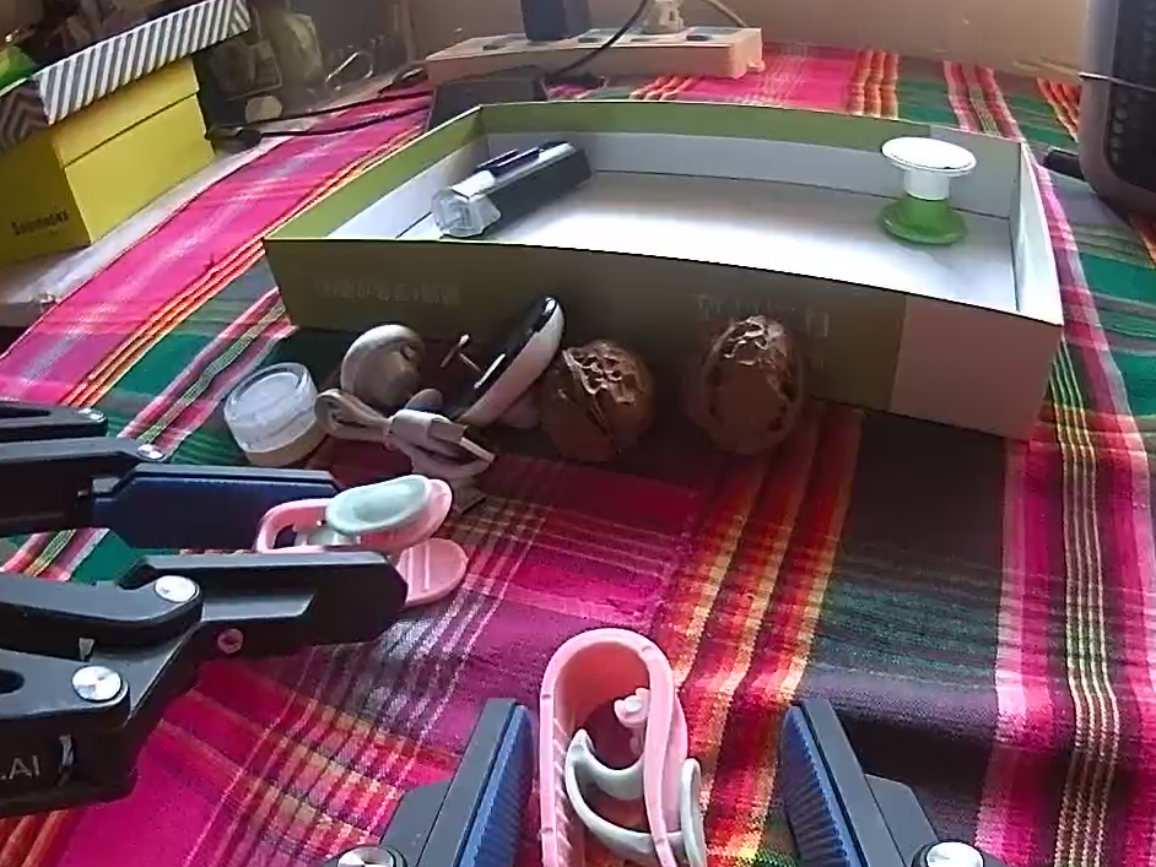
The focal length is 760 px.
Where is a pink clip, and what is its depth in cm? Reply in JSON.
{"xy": [597, 667], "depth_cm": 12.3}
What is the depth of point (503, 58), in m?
0.476
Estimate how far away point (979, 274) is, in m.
0.229
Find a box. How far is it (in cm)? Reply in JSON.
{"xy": [713, 213], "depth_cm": 26.9}
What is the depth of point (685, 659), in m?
0.140
